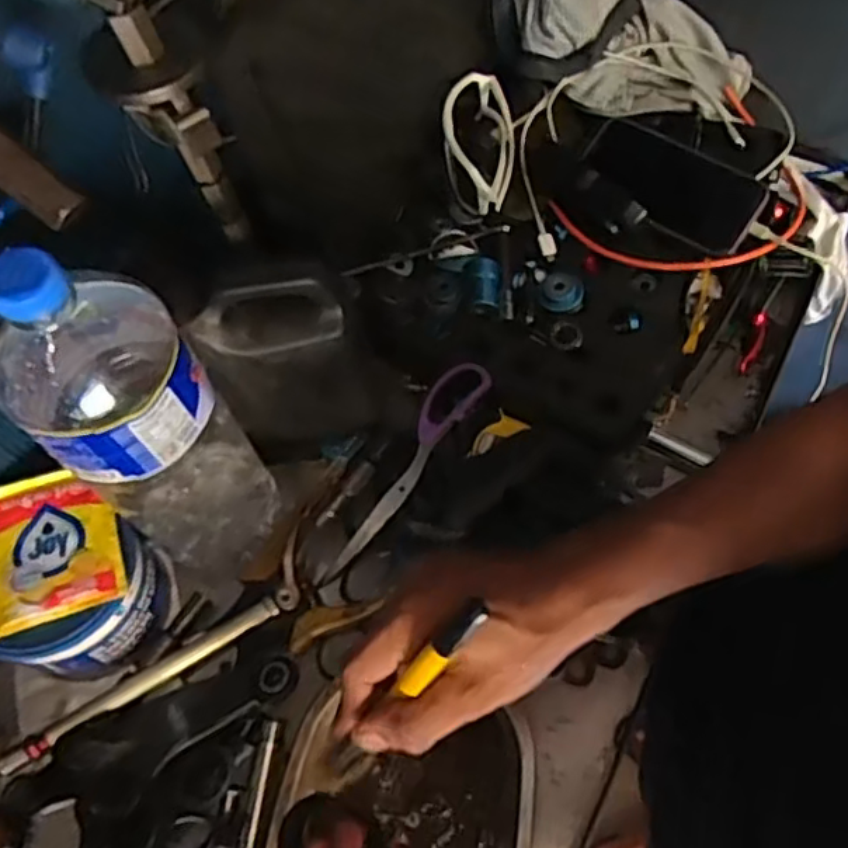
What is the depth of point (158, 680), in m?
0.52
